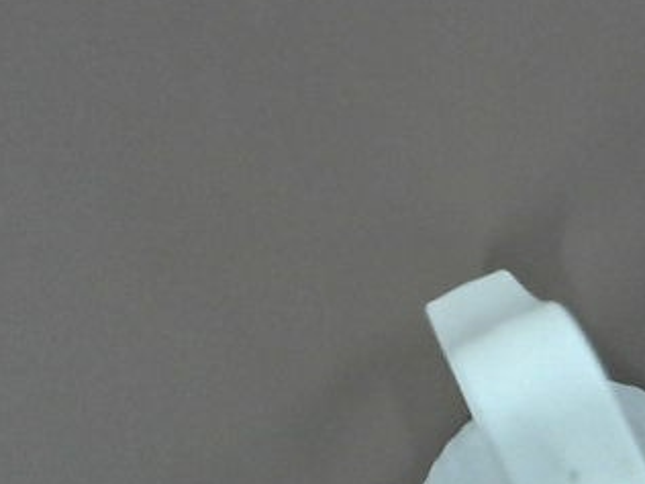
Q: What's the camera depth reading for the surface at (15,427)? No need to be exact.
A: approx. 22 cm
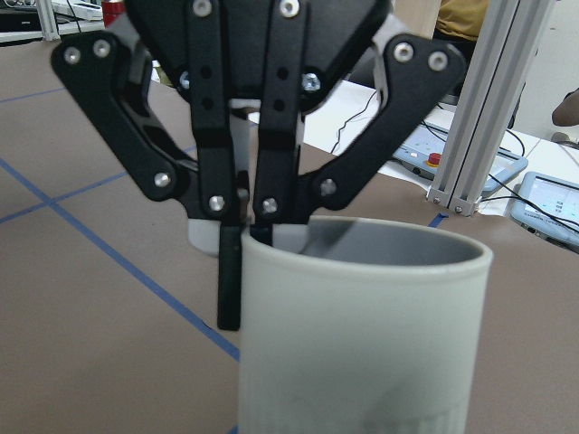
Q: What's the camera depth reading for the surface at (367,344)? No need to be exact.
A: approx. 12 cm
